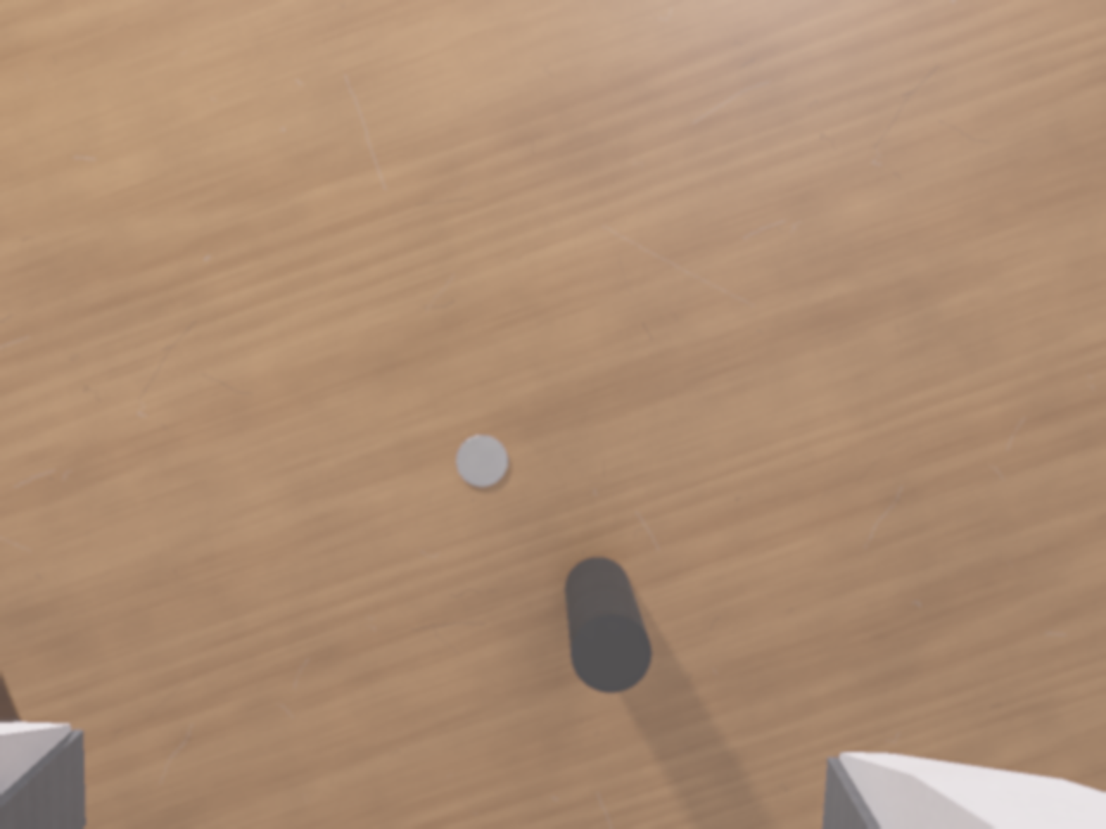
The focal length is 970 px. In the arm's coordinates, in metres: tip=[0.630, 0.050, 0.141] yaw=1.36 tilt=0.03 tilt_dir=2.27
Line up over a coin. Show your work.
Coin: at (481, 460)
Spot straight below the gripper: (511, 468)
Offset right in the picture: about -0.012 m
Offset up in the picture: about 0.003 m
Picture right, in the arm's axes = (cos(yaw), sin(yaw)) = (cos(1.36), sin(1.36)) = (0.209, 0.978)
Picture up, in the arm's axes = (-sin(yaw), cos(yaw)) = (-0.978, 0.209)
Move = offset right * picture right + offset up * picture up = -0.012 * (0.209, 0.978) + 0.003 * (-0.978, 0.209) = (-0.005, -0.011) m
Goal = tip + move = (0.630, 0.050) + (-0.005, -0.011) = (0.625, 0.039) m
Distance to move = sqrt((-0.005)^2 + (-0.011)^2) = 0.012 m
Lined up before moving (within 0.02 m)? 0.012 < 0.02, so yes
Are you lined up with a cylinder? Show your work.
Cylinder: at (605, 627)
Spot straight below the gripper: (511, 468)
Offset right in the picture: about 0.031 m
Offset up in the picture: about -0.036 m
Picture right, in the arm's axes = (cos(yaw), sin(yaw)) = (cos(1.36), sin(1.36)) = (0.209, 0.978)
Picture up, in the arm's axes = (-sin(yaw), cos(yaw)) = (-0.978, 0.209)
Move = offset right * picture right + offset up * picture up = 0.031 * (0.209, 0.978) + (-0.036) * (-0.978, 0.209) = (0.042, 0.023) m
Goal = tip + move = (0.630, 0.050) + (0.042, 0.023) = (0.672, 0.073) m
Distance to move = sqrt(0.042^2 + 0.023^2) = 0.048 m
Lined up (within 0.02 m)? 0.048 >= 0.02, so no
